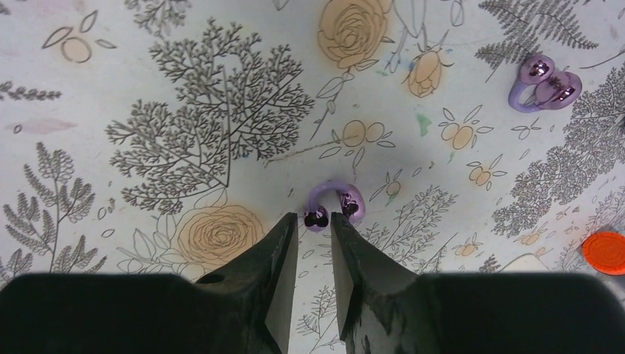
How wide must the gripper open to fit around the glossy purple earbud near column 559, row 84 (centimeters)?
2.7
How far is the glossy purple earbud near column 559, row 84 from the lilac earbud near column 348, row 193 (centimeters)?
11.2
